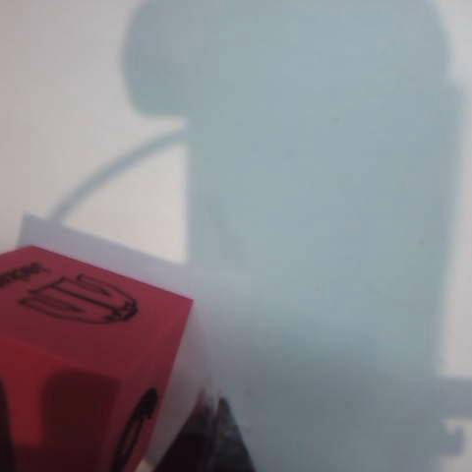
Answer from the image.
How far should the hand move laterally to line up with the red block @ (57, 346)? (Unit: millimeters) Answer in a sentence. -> The lateral move that lines the hand up with the red block @ (57, 346) is 29mm to the left.
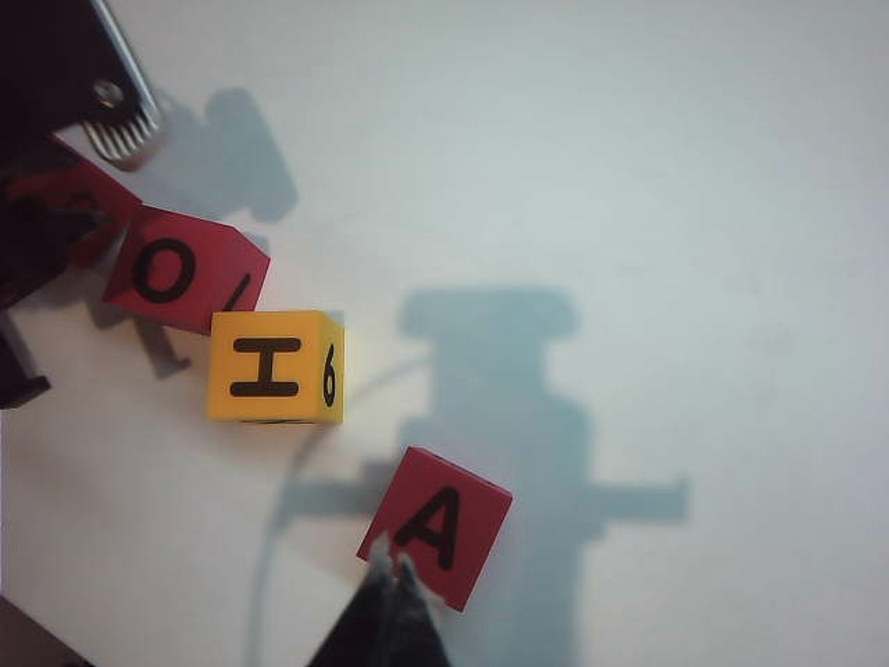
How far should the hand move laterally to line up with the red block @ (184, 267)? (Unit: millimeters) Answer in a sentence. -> The lateral move that lines the hand up with the red block @ (184, 267) is 121mm to the left.
